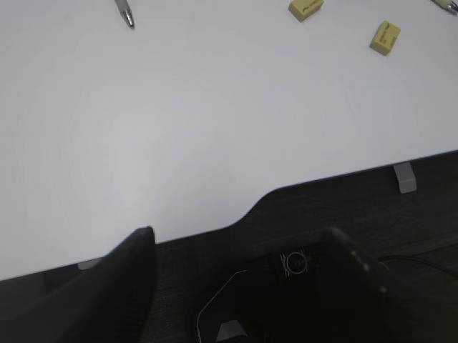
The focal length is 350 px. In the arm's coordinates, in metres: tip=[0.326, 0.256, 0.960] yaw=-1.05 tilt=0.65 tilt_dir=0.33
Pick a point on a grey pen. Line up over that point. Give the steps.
Grey pen: at (127, 19)
Spot straight below the gripper: (183, 256)
Gap right in the picture ≈ -0.079 m
Gap up in the picture ≈ 0.225 m
Picture right, in the arm's axes = (cos(yaw), sin(yaw)) = (cos(-1.05), sin(-1.05)) = (0.498, -0.867)
Picture up, in the arm's axes = (-sin(yaw), cos(yaw)) = (0.867, 0.498)
Move = gap right * picture right + gap up * picture up = -0.079 * (0.498, -0.867) + 0.225 * (0.867, 0.498) = (0.156, 0.181) m
Target = tip + move = (0.326, 0.256) + (0.156, 0.181) = (0.482, 0.437) m
Distance to move = sqrt(0.156^2 + 0.181^2) = 0.239 m
Lined up before moving (within 0.02 m)? 0.239 >= 0.02, so no
